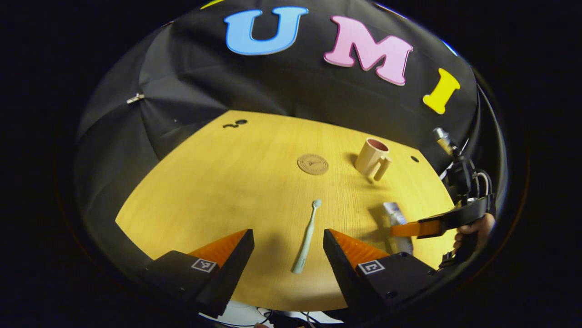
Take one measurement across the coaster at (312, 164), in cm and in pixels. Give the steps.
Real size ≈ 9.2 cm
Edges: (297, 164), (328, 164)
Size in pixels = 328 − 297 = 31 px
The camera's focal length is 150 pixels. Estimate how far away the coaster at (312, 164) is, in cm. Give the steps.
Distance = focal length × real size ÷ size in pixels = 150 × 9.2 ÷ 31 = 44.5 cm
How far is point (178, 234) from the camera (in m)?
0.190
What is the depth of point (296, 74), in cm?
47.4
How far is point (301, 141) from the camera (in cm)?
51.2
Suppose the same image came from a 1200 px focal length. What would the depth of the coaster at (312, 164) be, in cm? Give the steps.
Distance = focal length × real size ÷ size in pixels = 1200 × 9.2 ÷ 31 = 356.1 cm
